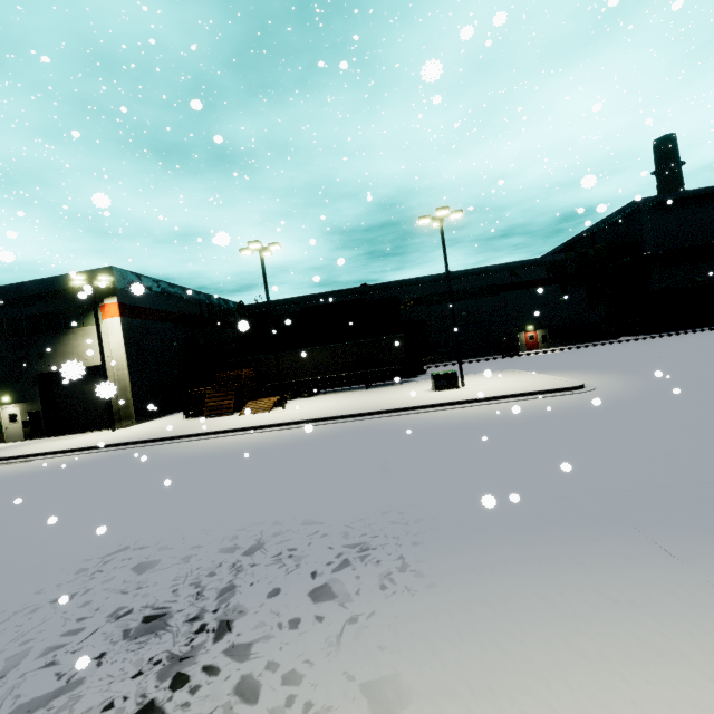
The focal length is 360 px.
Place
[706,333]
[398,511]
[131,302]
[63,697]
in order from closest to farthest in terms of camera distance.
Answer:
[63,697] → [398,511] → [131,302] → [706,333]

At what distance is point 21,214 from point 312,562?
8.12 metres

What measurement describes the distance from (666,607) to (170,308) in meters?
33.5

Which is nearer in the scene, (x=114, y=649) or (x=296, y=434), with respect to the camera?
(x=114, y=649)

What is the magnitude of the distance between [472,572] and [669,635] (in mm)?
1938

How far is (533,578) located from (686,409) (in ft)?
32.4

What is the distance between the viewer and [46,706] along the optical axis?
3547 mm

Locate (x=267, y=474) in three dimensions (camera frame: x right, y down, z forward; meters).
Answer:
(-2.53, 3.32, 10.06)

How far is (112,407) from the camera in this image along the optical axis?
2277 centimetres

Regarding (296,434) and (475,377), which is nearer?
(296,434)

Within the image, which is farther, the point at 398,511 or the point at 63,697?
the point at 398,511

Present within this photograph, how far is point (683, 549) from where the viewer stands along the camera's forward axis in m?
4.52

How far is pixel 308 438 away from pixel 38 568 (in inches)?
330

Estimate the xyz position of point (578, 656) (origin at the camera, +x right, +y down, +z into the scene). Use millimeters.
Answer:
(2037, 2755, 3283)

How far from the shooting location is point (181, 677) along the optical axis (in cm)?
365

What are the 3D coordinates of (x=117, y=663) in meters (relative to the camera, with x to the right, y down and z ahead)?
(-2.66, 3.40, 3.97)

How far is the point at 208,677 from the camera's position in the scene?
362cm

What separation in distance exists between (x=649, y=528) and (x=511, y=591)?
252 cm

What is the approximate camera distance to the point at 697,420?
9516 mm

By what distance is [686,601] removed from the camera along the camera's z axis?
12.1 ft

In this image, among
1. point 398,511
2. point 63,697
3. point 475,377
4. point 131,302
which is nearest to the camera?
point 63,697

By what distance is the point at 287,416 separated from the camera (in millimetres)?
18516

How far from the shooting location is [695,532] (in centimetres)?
482
